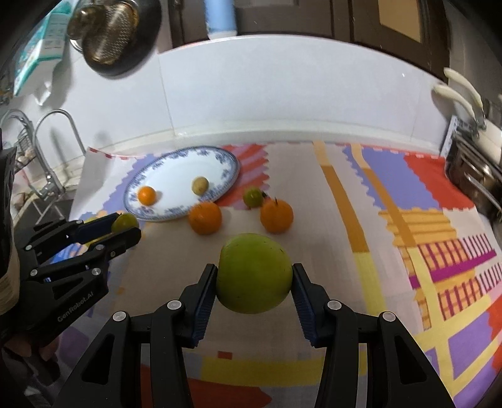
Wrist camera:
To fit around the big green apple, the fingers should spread 3.9 cm.
